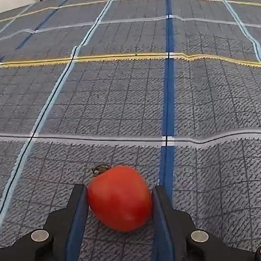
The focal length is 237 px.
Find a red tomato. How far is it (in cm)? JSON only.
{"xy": [118, 197], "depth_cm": 10.8}
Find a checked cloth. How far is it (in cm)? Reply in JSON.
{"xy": [232, 118], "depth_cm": 16.5}
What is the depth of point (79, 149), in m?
0.167
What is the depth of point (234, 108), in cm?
17.2
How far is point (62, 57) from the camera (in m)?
0.263
